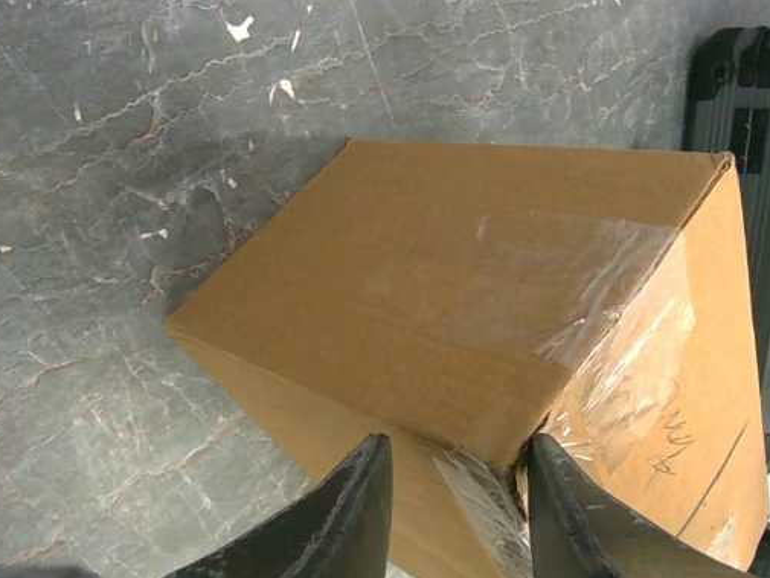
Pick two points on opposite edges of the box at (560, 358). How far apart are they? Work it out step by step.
Physical size ≈ 23.8 cm
Opposite edges: (351, 143), (750, 554)
Size in pixels = √((750 − 351)² + (554 − 143)²) = 573 px
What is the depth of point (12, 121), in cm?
18.6
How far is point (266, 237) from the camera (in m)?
0.242
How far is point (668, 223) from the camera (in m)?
0.163
